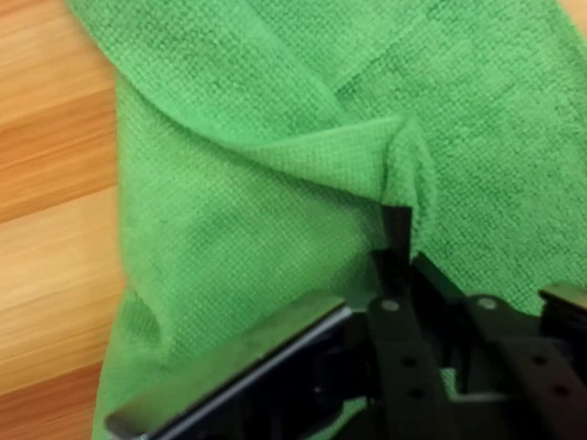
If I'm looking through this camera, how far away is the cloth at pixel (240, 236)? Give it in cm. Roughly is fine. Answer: roughly 17 cm
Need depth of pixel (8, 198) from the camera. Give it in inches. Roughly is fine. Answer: roughly 7 in
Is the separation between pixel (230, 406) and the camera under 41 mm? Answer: no
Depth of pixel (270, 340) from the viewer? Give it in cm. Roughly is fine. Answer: roughly 11 cm
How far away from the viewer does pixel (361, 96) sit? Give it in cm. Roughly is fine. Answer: roughly 17 cm
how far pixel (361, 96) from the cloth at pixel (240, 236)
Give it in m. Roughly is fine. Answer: roughly 0.06 m
